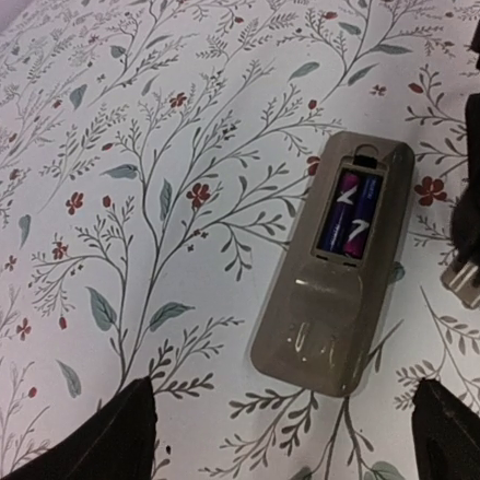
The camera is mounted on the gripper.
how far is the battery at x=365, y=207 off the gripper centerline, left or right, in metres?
Right 0.038 metres
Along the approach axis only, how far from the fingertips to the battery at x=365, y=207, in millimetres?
94 millimetres
